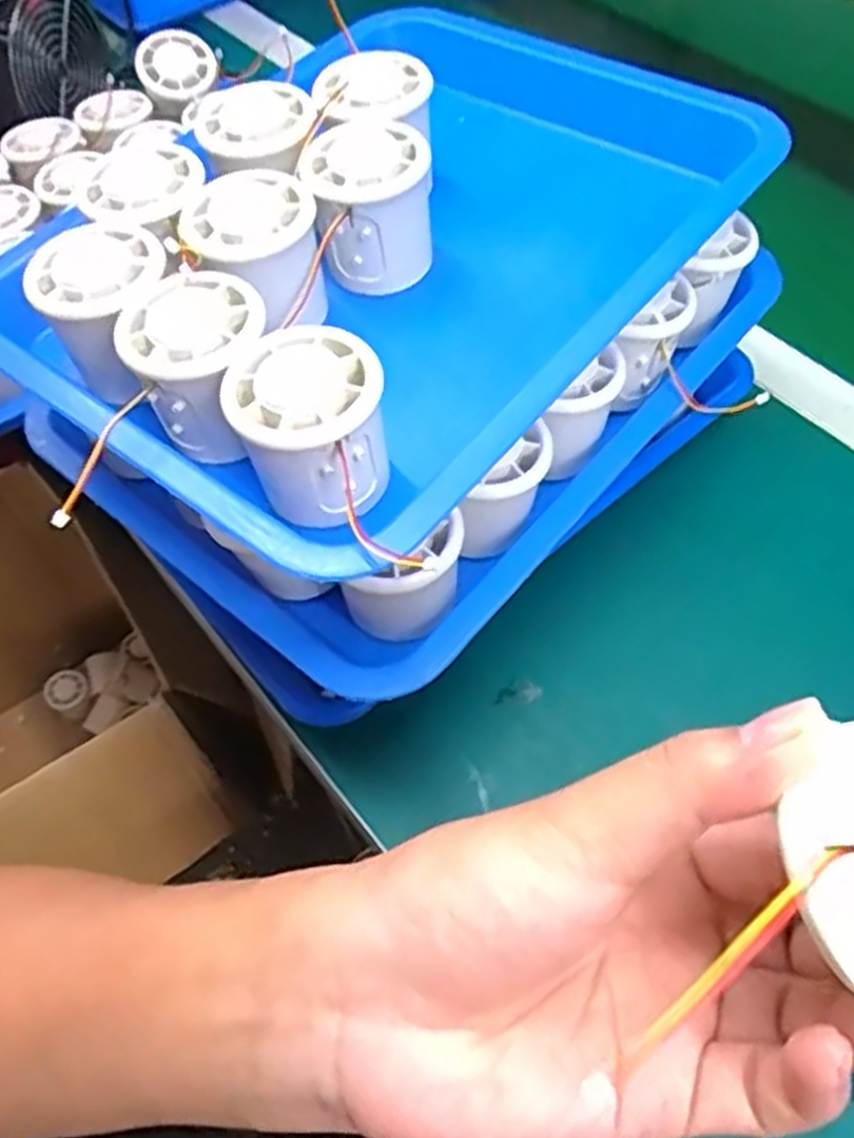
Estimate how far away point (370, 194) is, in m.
0.368
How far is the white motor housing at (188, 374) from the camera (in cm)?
34.3
